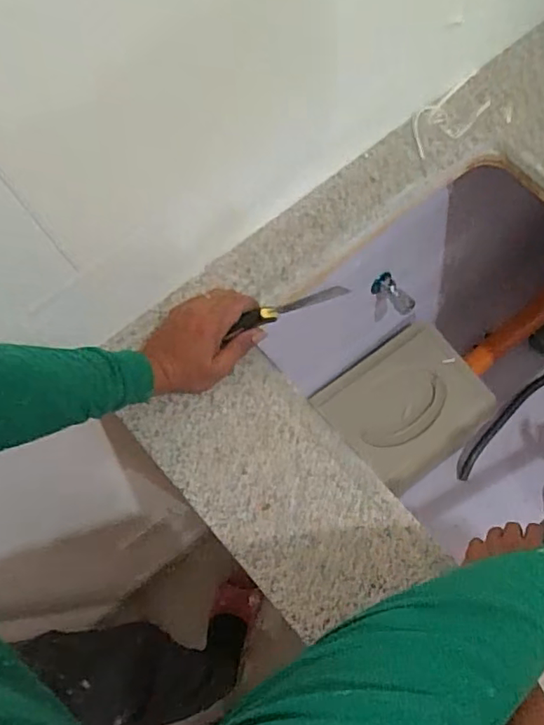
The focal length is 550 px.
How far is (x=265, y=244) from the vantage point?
76.5 centimetres

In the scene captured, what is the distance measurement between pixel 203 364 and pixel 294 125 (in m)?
0.302

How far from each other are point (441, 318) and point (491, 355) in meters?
0.139

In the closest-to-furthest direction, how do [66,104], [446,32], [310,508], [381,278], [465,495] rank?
[66,104] < [310,508] < [446,32] < [381,278] < [465,495]

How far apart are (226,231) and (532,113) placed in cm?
43.2

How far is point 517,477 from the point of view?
1.237 metres

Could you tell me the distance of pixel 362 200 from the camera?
766mm

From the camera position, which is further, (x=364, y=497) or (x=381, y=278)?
(x=381, y=278)

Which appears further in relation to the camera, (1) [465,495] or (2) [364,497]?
(1) [465,495]

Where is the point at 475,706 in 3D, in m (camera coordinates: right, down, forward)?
(0.111, 0.188, 0.255)

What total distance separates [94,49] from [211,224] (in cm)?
23.1

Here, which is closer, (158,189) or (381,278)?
(158,189)

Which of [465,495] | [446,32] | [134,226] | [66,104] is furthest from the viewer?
[465,495]

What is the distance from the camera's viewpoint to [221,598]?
1368mm

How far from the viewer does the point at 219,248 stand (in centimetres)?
75.6

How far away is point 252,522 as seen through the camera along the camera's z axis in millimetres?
599

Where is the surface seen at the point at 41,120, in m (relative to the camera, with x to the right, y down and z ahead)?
(-0.172, -0.177, 0.535)

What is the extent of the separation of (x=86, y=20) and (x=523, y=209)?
819 millimetres

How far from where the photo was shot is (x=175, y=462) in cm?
64.7

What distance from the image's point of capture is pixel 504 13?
0.753 meters

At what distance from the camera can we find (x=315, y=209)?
771mm

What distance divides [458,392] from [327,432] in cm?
57.3

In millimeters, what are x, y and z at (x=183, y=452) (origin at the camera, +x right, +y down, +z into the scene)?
(-95, 111, 649)
